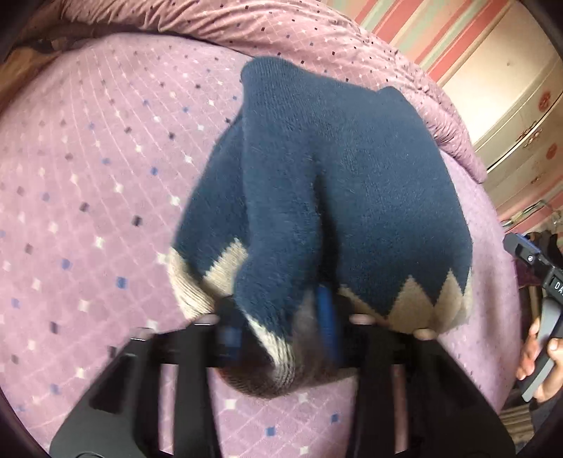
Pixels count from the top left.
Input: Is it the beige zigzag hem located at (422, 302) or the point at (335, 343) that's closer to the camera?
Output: The point at (335, 343)
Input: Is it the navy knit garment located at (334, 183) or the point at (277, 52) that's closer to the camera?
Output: The navy knit garment located at (334, 183)
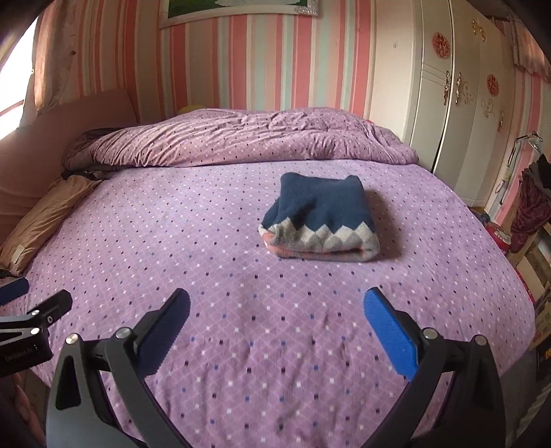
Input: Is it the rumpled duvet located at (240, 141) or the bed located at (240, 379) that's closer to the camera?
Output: The bed
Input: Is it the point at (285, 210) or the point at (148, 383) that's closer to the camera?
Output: The point at (148, 383)
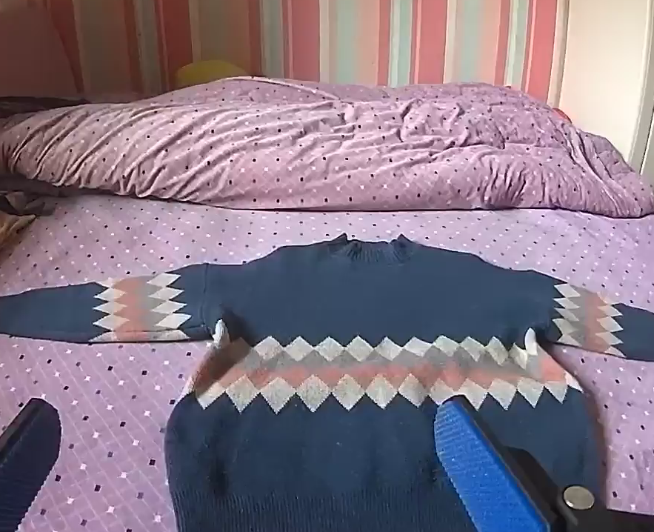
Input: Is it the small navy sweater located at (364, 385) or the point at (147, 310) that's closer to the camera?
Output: The small navy sweater located at (364, 385)
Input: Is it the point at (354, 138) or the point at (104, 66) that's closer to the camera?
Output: The point at (354, 138)
